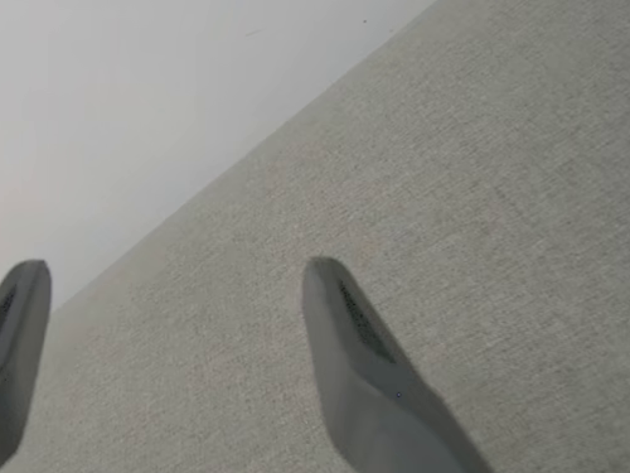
**Identify the one closer to the camera: the spot at pixel 164,121 or the spot at pixel 599,51.
A: the spot at pixel 164,121
B: the spot at pixel 599,51**
B

**Depth difference? the spot at pixel 171,24 vs. the spot at pixel 328,191.
A: 395mm
B: 201mm
C: 102mm
D: 52mm**
B

**What's the depth to the spot at pixel 391,172?
A: 624mm
B: 320mm**
B

**depth from camera for the spot at pixel 184,390
A: 199mm
B: 127mm
C: 312mm
D: 81mm**
C

**What's the depth to the spot at pixel 531,444?
A: 211mm
B: 323mm**
A

**From the spot at pixel 531,444, how far is the spot at pixel 164,121?
A: 467mm
B: 2245mm
C: 1024mm**
A

